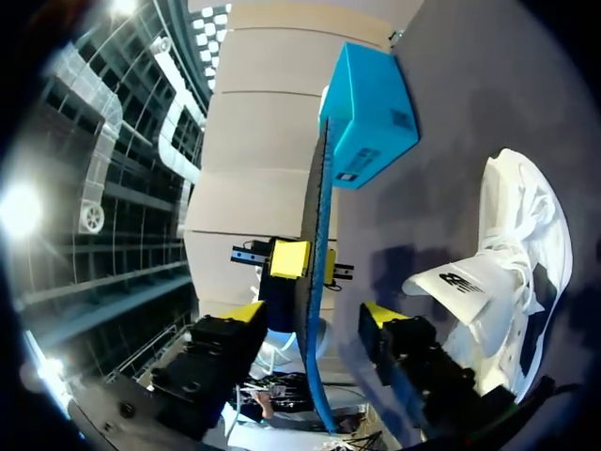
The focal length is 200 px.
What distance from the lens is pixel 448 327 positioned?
0.22m

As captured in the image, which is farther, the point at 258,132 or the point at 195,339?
the point at 258,132

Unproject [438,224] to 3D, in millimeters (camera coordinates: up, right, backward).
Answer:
(11, 204, -278)

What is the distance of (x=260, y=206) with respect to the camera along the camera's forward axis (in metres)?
1.62

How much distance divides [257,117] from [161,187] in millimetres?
4836

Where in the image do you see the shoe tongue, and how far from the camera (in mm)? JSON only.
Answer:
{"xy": [459, 283], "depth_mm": 74}

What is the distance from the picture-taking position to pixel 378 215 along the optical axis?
1.631 ft

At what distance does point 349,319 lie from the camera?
63.8 centimetres

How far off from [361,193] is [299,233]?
103.2 centimetres

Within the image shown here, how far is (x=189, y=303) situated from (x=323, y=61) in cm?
811.2

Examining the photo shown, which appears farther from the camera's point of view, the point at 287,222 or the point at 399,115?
the point at 287,222

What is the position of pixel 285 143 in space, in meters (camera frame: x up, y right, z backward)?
(0.815, -0.257, -1.699)

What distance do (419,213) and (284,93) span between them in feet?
6.05

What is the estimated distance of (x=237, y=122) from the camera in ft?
5.13

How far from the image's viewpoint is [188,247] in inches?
58.93

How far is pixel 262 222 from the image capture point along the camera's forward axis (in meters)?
1.59

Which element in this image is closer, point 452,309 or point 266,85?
point 452,309

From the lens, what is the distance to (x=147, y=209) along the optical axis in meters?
3.98
